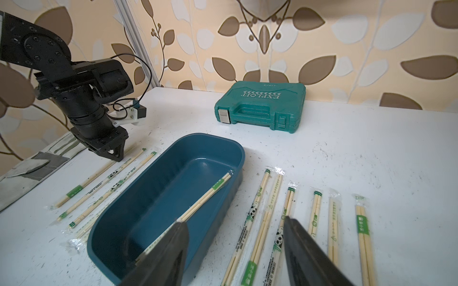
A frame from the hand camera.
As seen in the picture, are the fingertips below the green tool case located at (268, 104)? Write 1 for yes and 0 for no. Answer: 1
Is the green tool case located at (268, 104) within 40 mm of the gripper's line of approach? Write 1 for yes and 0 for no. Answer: 0
